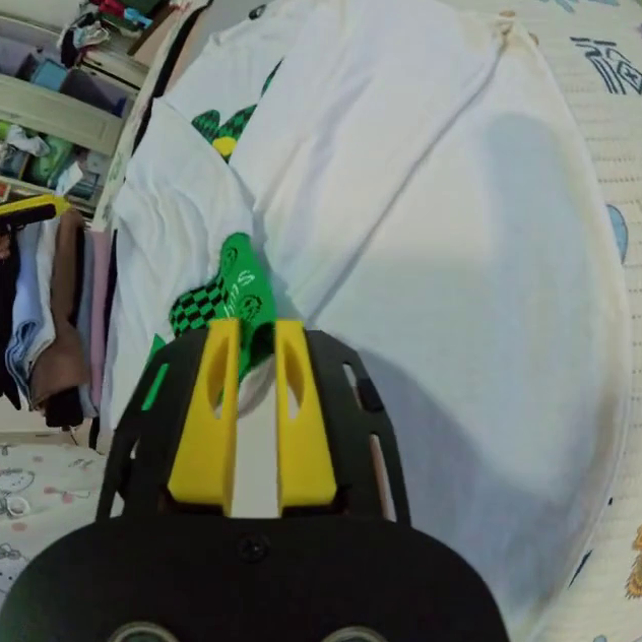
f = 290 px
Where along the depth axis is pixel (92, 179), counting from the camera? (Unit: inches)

Depth: 74.6 inches.

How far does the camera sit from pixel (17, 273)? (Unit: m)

0.319 metres, roughly.

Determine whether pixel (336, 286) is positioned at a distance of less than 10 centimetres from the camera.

No

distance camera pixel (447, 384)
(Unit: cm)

Pixel (447, 384) sits about 16.2 centimetres away.

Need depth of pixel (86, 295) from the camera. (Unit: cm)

Roughly 45.7 centimetres from the viewpoint.

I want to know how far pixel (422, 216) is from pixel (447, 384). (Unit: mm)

Approximately 104 millimetres.

